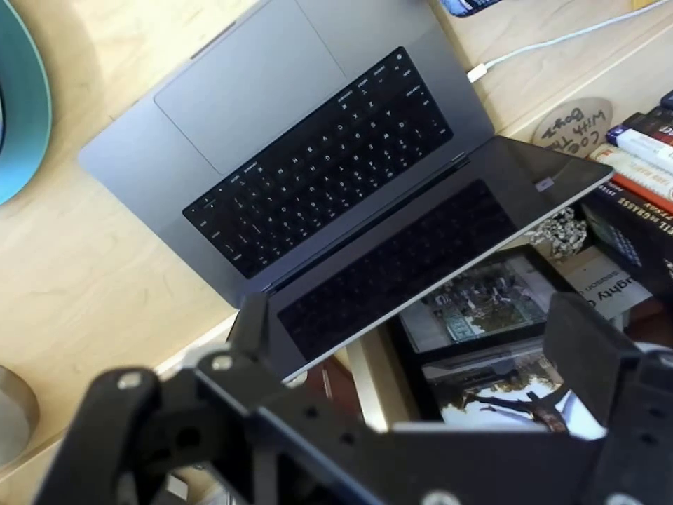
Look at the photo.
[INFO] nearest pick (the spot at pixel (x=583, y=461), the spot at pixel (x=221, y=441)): the spot at pixel (x=583, y=461)
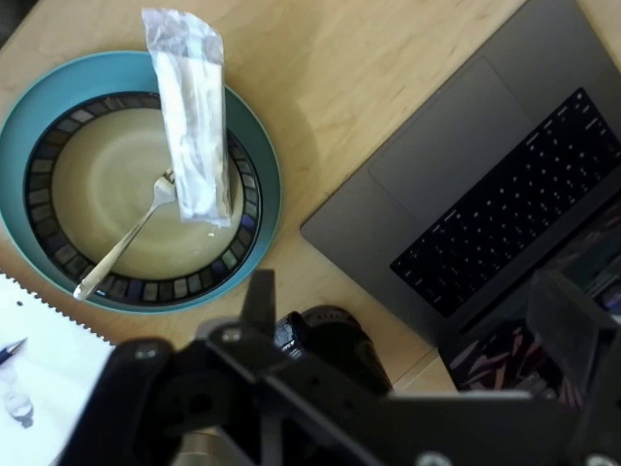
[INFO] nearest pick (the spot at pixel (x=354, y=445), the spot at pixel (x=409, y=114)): the spot at pixel (x=354, y=445)
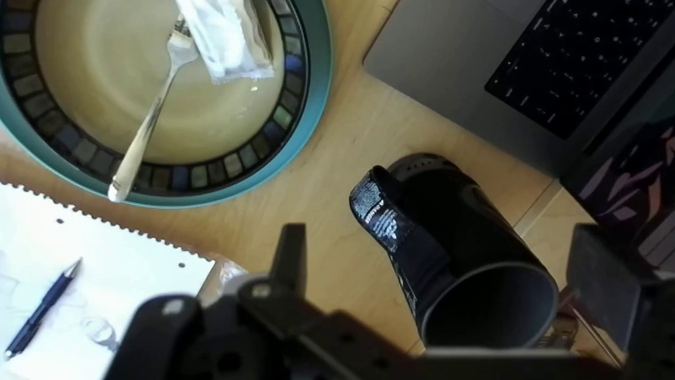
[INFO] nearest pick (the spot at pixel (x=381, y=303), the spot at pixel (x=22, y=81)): the spot at pixel (x=22, y=81)
